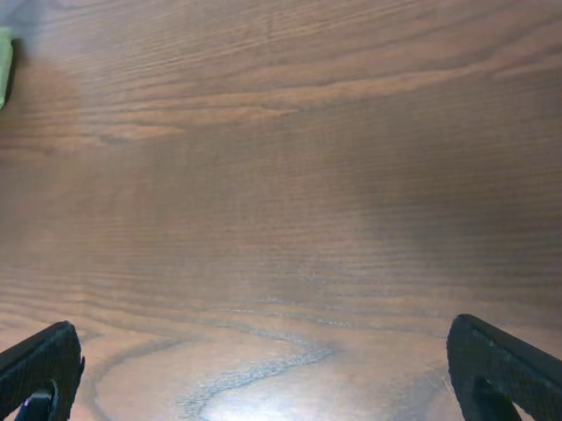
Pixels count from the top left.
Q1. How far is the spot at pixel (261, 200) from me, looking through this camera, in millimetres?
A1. 291 mm

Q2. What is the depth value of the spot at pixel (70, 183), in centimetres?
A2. 36.6 cm

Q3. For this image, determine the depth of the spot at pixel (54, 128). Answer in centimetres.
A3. 40.2 cm

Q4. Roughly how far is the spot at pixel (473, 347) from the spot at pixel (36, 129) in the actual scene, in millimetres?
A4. 475 mm

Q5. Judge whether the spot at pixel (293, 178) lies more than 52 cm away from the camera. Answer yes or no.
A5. No

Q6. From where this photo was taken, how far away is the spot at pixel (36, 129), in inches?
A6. 16.3 in

